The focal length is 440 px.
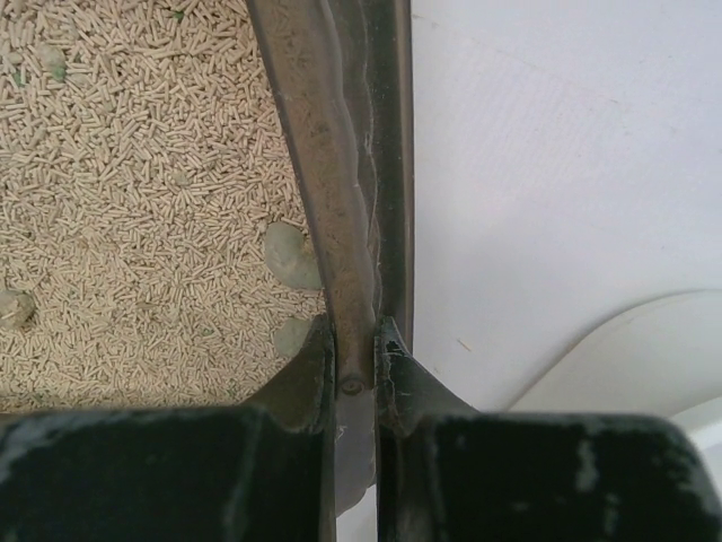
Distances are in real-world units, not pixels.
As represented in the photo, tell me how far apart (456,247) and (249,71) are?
0.12 m

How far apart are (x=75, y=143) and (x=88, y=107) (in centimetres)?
1.6

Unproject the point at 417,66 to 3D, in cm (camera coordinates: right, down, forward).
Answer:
(2.0, -7.8, 16.5)

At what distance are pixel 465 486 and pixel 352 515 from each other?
349mm

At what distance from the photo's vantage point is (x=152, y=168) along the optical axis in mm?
167

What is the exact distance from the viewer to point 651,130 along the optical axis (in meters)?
0.17

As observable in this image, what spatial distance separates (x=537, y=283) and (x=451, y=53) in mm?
114

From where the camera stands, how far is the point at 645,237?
0.651 ft

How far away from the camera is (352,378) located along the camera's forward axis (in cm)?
13.9

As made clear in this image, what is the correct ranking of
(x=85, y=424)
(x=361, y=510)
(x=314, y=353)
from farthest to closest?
1. (x=361, y=510)
2. (x=314, y=353)
3. (x=85, y=424)

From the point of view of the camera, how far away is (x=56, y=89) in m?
0.15

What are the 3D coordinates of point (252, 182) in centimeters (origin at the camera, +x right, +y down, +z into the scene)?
(-4.4, -3.5, 17.0)

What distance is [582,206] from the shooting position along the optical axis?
192mm

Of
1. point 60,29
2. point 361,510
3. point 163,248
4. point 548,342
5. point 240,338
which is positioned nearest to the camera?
point 60,29

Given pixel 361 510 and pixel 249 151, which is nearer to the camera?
pixel 249 151

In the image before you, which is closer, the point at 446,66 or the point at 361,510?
the point at 446,66

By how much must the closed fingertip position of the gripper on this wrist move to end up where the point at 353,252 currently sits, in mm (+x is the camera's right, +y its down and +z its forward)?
(-1, -24, -34)

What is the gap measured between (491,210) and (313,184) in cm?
11.4

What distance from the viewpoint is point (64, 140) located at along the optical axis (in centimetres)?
16.2

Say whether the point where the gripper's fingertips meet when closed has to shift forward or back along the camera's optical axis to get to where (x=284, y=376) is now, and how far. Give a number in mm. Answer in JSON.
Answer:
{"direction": "back", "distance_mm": 55}

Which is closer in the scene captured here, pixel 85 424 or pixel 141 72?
pixel 85 424

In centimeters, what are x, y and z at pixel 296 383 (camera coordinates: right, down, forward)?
(-1.4, 2.3, 9.0)

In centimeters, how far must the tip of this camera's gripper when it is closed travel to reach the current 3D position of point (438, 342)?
9.9

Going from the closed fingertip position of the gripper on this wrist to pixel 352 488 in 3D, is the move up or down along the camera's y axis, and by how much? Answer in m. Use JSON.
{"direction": "down", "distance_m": 0.071}

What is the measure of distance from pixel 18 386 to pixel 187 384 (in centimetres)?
9.5

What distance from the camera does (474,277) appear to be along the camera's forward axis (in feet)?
0.70

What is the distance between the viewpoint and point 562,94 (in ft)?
0.55
